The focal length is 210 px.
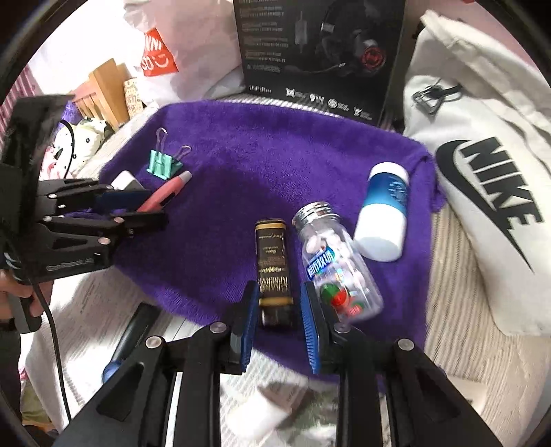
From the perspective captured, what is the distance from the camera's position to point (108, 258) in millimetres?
95

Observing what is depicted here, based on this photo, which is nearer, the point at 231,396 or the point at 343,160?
the point at 231,396

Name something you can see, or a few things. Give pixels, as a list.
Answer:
- clear pill bottle (338, 268)

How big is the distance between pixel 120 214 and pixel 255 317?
127 millimetres

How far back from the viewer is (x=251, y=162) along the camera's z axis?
0.20 metres

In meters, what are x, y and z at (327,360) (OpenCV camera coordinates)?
(0.017, 0.045, 0.065)

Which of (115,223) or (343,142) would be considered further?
(343,142)

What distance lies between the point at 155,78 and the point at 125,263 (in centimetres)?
27.9

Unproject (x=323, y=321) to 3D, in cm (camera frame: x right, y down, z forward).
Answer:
(1.8, 3.7, 8.2)

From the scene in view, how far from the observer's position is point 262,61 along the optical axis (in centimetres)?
21.8

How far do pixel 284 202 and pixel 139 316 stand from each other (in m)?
0.15

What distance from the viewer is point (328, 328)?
0.08 metres

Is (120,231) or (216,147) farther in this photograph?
(216,147)

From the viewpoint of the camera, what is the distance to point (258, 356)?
0.12m

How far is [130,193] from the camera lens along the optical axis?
159 millimetres

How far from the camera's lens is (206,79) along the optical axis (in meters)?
0.24

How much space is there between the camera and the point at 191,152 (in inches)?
8.47

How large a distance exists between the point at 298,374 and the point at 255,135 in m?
0.23
